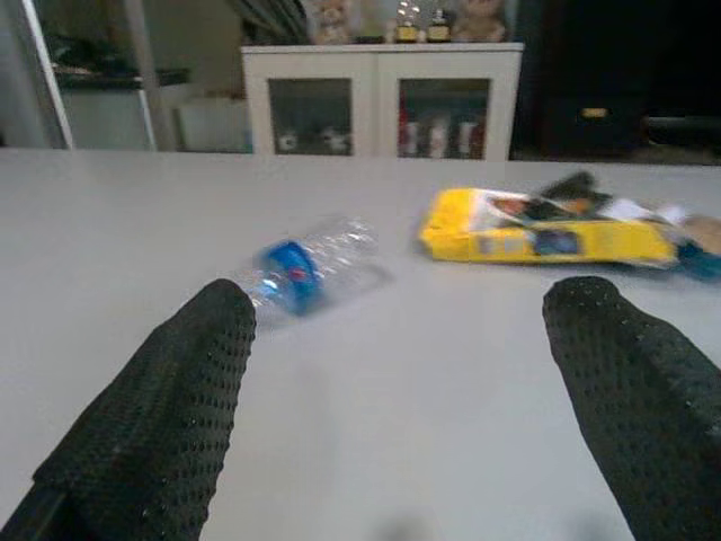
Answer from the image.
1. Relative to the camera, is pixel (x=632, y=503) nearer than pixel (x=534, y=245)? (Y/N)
Y.
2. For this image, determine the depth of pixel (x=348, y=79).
1110 mm.
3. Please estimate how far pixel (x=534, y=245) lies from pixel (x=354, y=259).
153 mm.
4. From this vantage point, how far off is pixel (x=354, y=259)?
350 mm.
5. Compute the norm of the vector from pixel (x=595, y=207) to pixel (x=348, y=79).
851 mm.
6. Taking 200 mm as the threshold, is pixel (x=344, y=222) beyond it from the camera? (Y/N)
Y.
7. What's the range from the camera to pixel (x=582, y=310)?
86 mm.
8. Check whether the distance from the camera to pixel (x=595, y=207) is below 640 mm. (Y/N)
Y.
